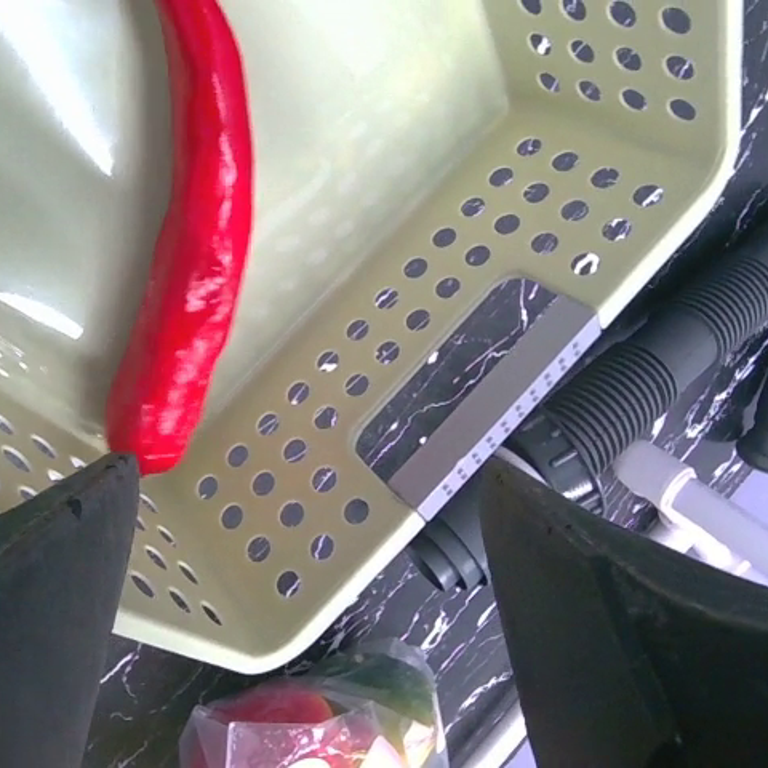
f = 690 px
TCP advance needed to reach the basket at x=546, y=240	9.8 centimeters
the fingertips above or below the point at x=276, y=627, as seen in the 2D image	Above
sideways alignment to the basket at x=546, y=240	Right: 7.7 centimeters
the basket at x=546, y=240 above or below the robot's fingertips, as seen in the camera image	Above
